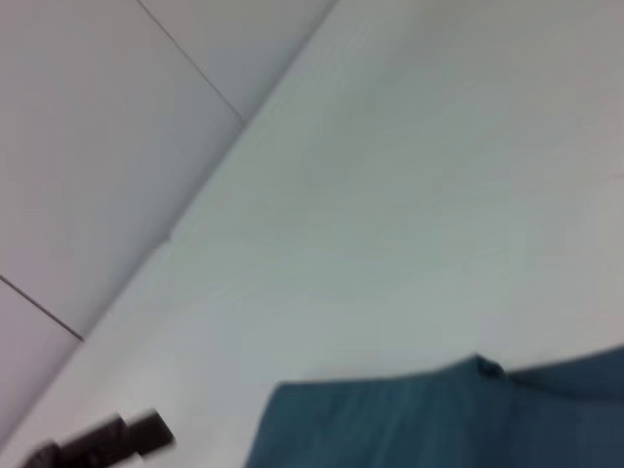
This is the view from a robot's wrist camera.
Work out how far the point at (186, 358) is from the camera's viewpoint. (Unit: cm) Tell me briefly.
It's about 56.3 cm away.
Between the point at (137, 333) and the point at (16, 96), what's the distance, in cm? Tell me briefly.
Somewhere around 31.7 cm.
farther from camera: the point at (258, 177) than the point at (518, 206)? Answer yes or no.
yes
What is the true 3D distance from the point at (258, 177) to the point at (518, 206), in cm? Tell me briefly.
That's roughly 39.9 cm.
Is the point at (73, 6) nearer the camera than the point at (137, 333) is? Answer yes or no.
no
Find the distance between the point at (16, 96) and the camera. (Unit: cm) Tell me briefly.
Estimated at 74.3 cm.
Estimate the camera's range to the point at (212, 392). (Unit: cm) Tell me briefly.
49.8 cm.
